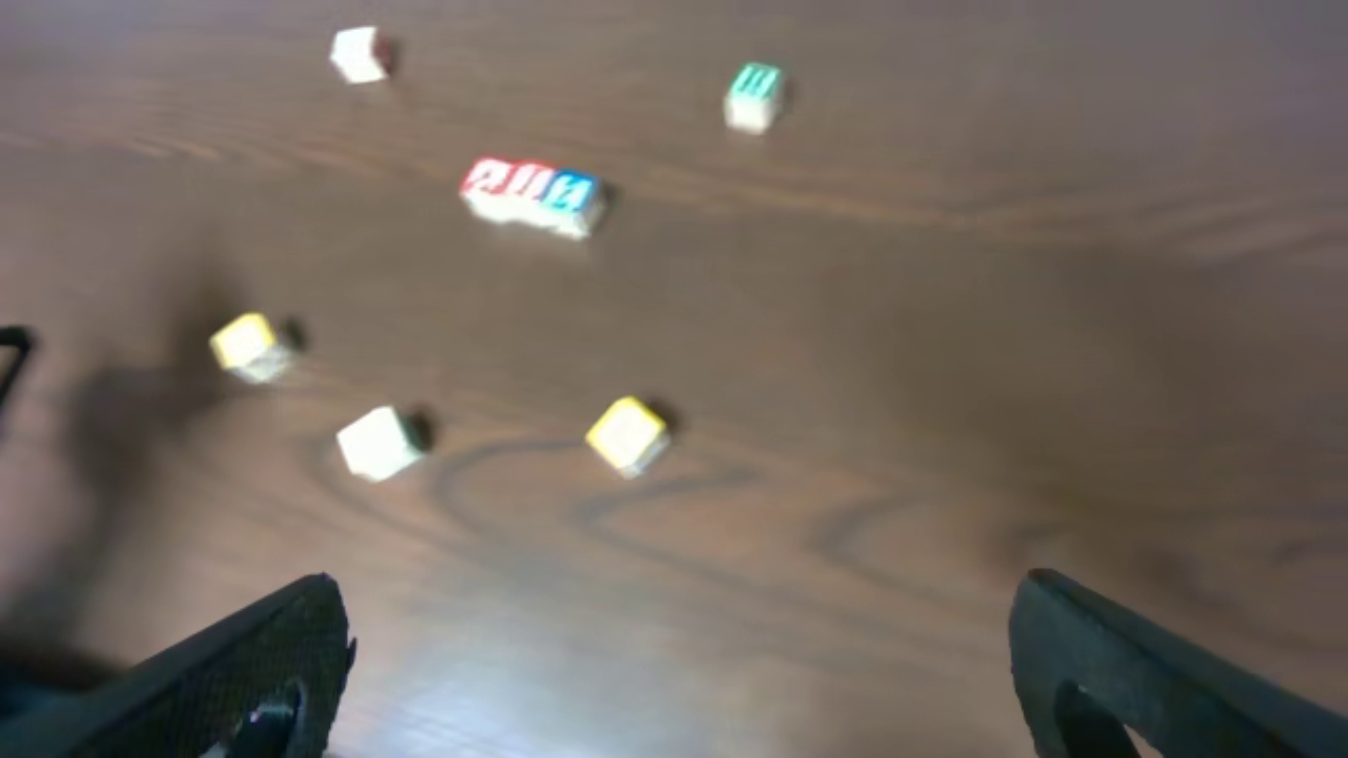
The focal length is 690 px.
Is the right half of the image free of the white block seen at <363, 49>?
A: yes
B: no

A

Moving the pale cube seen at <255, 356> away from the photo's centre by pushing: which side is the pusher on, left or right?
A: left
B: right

B

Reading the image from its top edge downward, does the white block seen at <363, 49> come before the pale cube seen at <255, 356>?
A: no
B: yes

B

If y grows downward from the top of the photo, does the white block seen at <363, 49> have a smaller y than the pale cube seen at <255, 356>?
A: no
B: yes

B

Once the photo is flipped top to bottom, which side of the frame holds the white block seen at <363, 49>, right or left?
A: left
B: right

A

